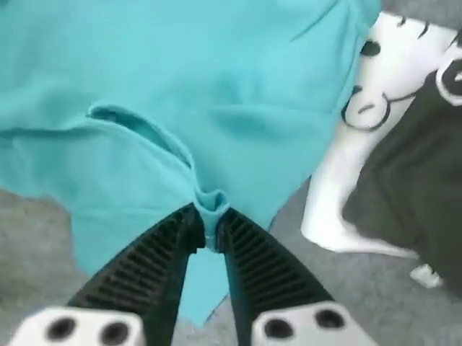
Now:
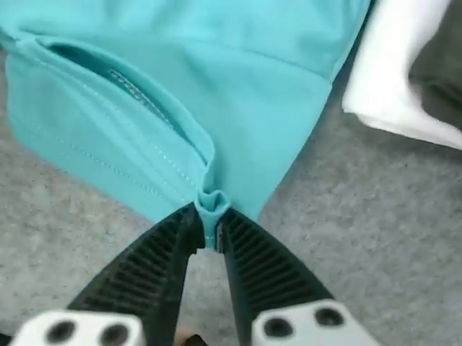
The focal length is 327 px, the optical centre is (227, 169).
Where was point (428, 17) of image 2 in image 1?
[350, 175]
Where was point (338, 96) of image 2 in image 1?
[301, 220]
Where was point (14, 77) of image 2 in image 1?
[77, 233]
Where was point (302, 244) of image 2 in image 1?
hidden
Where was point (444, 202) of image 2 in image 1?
[396, 283]
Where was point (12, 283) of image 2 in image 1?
out of view
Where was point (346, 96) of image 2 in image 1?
[305, 225]
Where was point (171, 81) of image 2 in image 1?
hidden
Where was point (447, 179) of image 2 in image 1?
[395, 268]
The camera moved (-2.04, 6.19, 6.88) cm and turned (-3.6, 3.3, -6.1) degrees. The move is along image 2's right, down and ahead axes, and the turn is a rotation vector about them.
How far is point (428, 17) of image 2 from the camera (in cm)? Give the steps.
Match in image 1: (350, 175)
Lens distortion: small
Without the rotation = (350, 175) rotated by (3.6, -3.3, 6.1) degrees = (329, 166)
Parallax in y = 166 − 17 = 149 px
Pixels from centre = 166 − 169 = -3 px
Depth = (focal length × move down − pixels from centre × move ahead) / parallax = (327 × 6.19 − (-3) × 6.88) / 149 = (2024.13 − (-20.64)) / 149 = 2044.77 / 149 = 13.7 cm
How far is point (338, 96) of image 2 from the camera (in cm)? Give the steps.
Match in image 1: (301, 220)
Lens distortion: small
Without the rotation = (301, 220) rotated by (3.6, -3.3, 6.1) degrees = (276, 205)
Parallax in y = 205 − 96 = 109 px
Pixels from centre = 205 − 169 = 36 px
Depth = (focal length × move down − pixels from centre × move ahead) / parallax = (327 × 6.19 − 36 × 6.88) / 109 = (2024.13 − 247.68) / 109 = 1776.45 / 109 = 16.3 cm
